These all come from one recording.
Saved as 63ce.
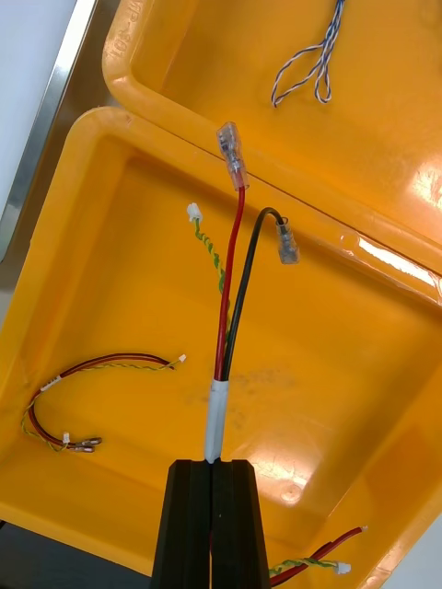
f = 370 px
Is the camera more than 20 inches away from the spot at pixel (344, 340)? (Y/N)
N
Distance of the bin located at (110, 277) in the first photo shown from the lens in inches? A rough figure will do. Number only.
11
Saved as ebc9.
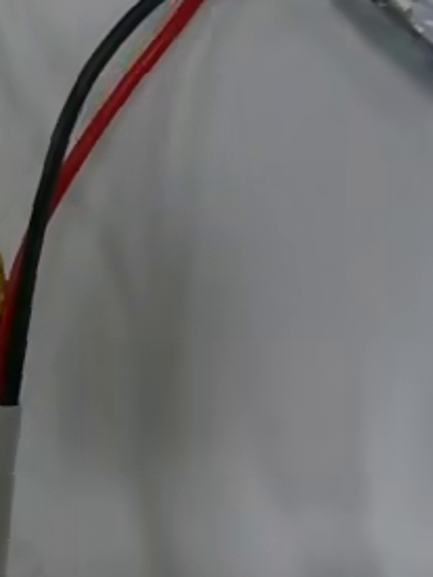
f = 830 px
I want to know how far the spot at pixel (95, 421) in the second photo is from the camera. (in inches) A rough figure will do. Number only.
5
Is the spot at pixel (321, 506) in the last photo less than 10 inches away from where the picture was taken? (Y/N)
Y
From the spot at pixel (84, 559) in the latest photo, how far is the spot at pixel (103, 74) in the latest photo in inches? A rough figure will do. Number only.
3
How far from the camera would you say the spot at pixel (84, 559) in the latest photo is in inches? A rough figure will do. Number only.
5
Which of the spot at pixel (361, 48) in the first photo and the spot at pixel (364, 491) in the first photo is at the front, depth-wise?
spot at pixel (361, 48) in the first photo
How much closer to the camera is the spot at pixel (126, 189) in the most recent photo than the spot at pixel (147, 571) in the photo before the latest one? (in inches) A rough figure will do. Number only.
7
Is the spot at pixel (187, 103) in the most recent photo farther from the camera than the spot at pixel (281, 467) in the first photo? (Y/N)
N
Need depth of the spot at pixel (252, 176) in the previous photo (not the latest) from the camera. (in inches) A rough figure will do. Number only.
8
